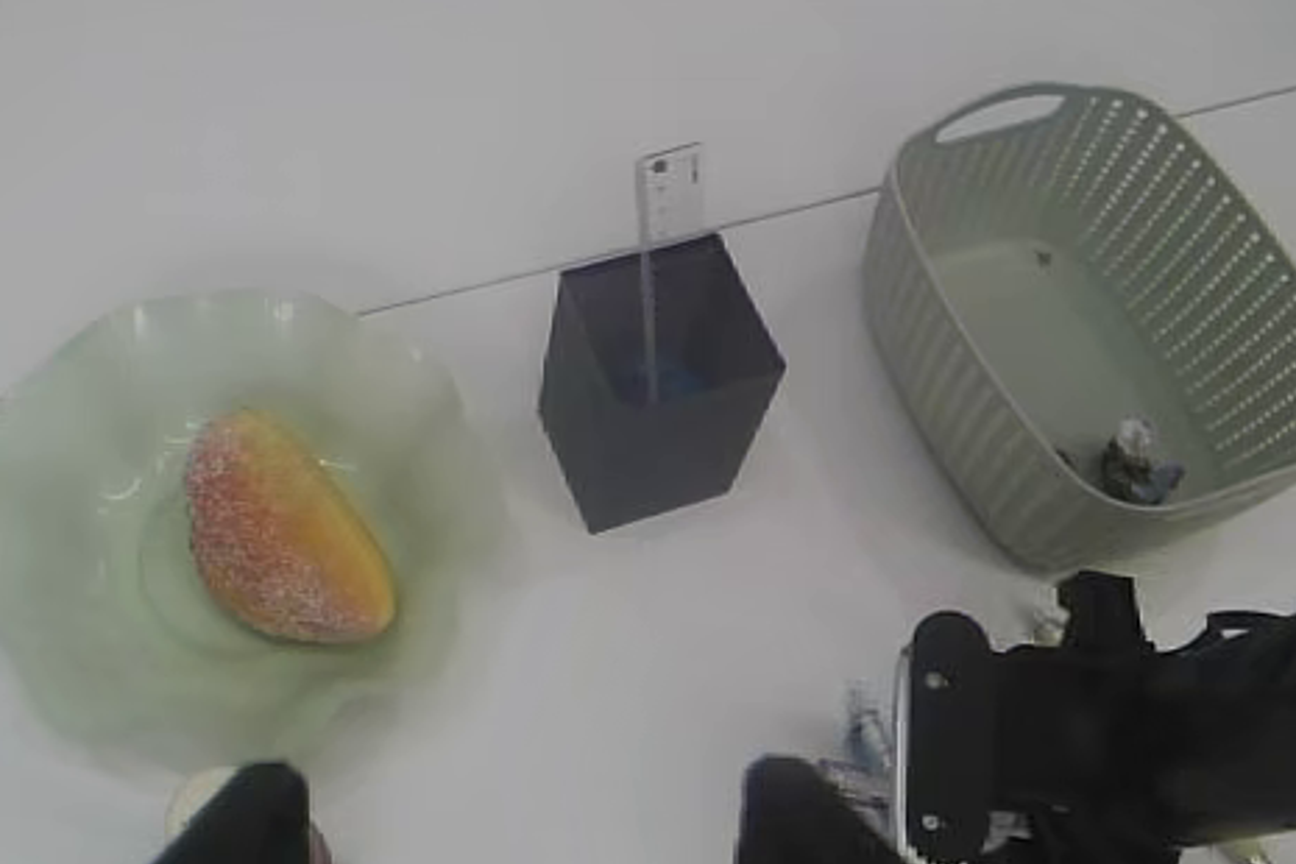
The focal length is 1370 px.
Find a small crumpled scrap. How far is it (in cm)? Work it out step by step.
Location: (1135, 461)
Opposite edges: (1107, 443), (1168, 492)
Size in pixels = √((1168 - 1107)² + (492 - 443)²) = 78 px
True size ≈ 3.5 cm
Depth = focal length · true size / size in pixels = 1370 · 3.5 / 78 = 61.5 cm
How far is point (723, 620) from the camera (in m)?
0.611
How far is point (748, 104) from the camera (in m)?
0.754
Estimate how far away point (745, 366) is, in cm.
57.3
